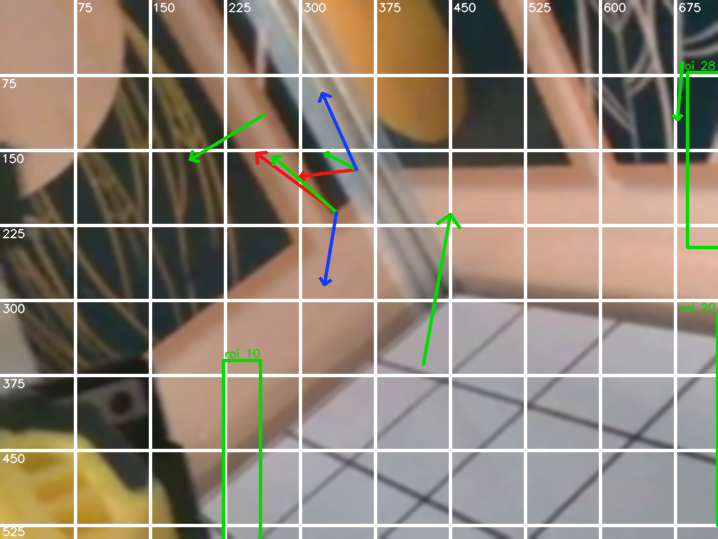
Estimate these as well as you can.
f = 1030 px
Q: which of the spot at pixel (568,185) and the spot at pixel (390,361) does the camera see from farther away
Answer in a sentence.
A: The spot at pixel (390,361) is farther.
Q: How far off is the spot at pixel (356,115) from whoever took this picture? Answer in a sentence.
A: It's roughly 0.899 metres from the lens.
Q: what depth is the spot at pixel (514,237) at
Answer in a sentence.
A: It's about 0.846 metres away.
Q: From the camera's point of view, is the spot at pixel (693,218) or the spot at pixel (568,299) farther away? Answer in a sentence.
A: The spot at pixel (568,299), it's more distant.
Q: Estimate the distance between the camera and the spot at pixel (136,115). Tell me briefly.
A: Depth: 0.829 metres.
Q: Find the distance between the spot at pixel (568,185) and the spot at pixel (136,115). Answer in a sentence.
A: They're about 0.346 metres apart.
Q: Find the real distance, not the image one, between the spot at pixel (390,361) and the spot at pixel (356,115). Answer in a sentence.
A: I'd say 0.215 metres.
